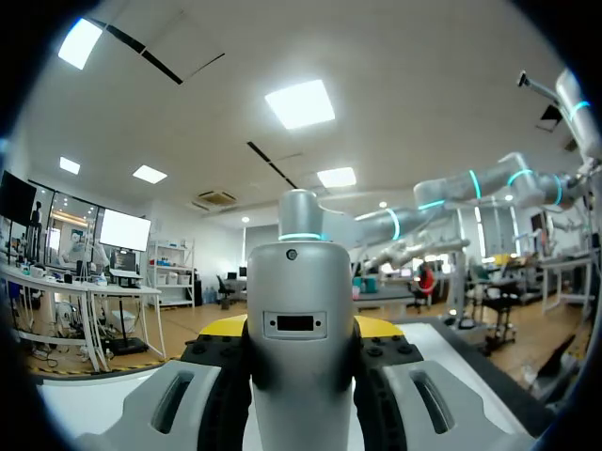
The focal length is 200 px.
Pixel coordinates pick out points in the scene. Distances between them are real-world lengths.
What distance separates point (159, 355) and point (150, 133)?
272.4cm

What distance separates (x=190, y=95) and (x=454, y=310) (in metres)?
3.74

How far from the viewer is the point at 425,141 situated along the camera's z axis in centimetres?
227.2

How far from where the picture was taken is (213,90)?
148.0 centimetres

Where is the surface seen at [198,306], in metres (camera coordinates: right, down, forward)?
(-2.719, 1.905, 4.315)

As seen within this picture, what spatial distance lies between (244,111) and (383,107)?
61.64 inches

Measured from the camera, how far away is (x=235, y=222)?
5.71 meters

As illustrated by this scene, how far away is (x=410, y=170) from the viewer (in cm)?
312.0

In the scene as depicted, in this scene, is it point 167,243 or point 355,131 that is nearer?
point 355,131

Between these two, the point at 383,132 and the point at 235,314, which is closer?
the point at 383,132

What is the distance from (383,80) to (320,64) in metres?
0.64

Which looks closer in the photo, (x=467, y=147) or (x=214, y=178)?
(x=467, y=147)

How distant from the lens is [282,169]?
10.543 ft

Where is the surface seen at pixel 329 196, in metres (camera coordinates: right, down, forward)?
(0.515, -0.758, 4.199)

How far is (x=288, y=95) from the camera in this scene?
1.61 meters

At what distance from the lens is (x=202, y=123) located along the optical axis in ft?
6.32

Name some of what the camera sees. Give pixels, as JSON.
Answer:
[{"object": "probe", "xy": [302, 282]}]

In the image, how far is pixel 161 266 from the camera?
350.6 cm
